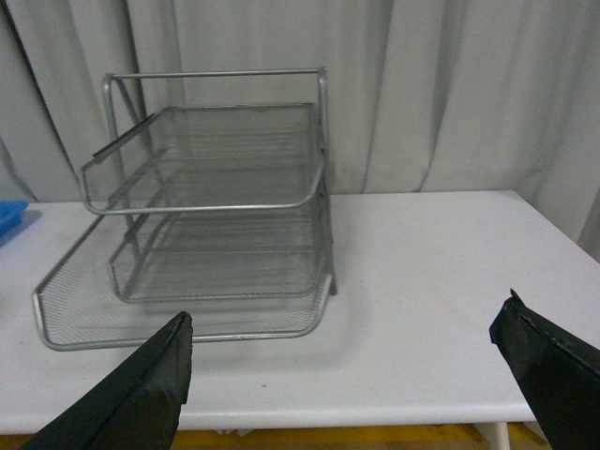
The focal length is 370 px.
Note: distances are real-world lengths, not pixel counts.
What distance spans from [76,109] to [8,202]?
0.247 meters

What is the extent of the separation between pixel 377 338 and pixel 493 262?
0.244 meters

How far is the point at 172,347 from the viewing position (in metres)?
0.084

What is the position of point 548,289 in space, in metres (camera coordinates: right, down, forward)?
(0.337, 0.081, 0.502)

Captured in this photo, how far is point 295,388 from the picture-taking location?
0.381 m

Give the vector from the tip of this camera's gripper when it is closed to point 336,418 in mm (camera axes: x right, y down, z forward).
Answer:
(26, 158, 255)

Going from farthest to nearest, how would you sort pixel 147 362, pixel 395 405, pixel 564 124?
pixel 564 124, pixel 395 405, pixel 147 362

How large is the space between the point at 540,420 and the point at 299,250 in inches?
19.92

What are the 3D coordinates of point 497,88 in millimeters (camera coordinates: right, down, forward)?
(331, -237, 623)

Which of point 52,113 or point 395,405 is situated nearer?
point 395,405

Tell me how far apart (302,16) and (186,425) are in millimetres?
570

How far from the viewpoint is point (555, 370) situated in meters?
0.079

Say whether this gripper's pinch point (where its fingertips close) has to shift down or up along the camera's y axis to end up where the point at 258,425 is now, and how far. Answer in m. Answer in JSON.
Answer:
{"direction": "down", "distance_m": 0.165}

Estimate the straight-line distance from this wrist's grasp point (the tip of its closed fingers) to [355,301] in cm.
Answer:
40.1

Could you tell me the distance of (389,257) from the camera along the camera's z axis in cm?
57.2

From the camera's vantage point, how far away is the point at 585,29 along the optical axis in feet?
1.858

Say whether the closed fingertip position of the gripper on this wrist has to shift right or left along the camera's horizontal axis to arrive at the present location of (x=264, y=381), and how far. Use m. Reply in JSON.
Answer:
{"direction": "left", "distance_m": 0.045}

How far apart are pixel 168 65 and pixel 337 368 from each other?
0.529 m

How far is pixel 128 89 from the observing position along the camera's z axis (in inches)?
24.54

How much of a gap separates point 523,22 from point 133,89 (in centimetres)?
63.3

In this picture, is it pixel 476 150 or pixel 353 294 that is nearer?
pixel 353 294

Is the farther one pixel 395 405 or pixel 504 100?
pixel 504 100

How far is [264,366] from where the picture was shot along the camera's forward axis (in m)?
0.406

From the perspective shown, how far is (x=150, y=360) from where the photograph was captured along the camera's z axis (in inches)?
3.09

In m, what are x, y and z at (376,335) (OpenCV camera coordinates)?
(0.090, 0.125, 0.440)

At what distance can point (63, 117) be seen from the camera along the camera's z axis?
65.0cm

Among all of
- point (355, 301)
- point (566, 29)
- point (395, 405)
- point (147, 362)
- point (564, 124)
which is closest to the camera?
point (147, 362)
